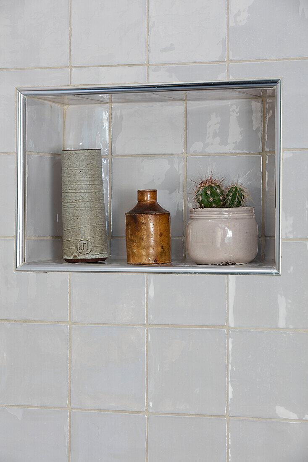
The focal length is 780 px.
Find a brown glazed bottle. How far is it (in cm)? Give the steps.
Position in the image: (148, 231)
Endpoints: (146, 189), (149, 264)
Apparent size = √((149 − 146)² + (264 − 189)²) = 75 px
Real size ≈ 12.0 cm
Distance from the camera = focal length × real size / apparent size = 780 × 12.0 / 75 = 124.8 cm
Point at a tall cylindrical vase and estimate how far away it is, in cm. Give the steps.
Position in the image: (83, 206)
Endpoints: (80, 149), (86, 261)
Apparent size = √((86 − 80)² + (261 − 149)²) = 112 px
Real size ≈ 18.4 cm
Distance from the camera = focal length × real size / apparent size = 780 × 18.4 / 112 = 128.1 cm
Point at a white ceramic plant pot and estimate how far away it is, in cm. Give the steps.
Position in the image: (222, 235)
Endpoints: (186, 238), (257, 232)
Apparent size = √((257 − 186)² + (238 − 232)²) = 71 px
Real size ≈ 11.2 cm
Distance from the camera = focal length × real size / apparent size = 780 × 11.2 / 71 = 123.0 cm
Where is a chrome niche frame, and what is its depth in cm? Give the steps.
Position in the image: (140, 89)
Endpoints: (17, 185), (279, 167)
Apparent size = √((279 − 17)² + (185 − 167)²) = 263 px
Real size ≈ 41.2 cm
Distance from the camera = focal length × real size / apparent size = 780 × 41.2 / 263 = 122.2 cm
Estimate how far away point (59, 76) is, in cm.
123.7
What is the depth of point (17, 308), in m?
1.252
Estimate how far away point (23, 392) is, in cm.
124.9
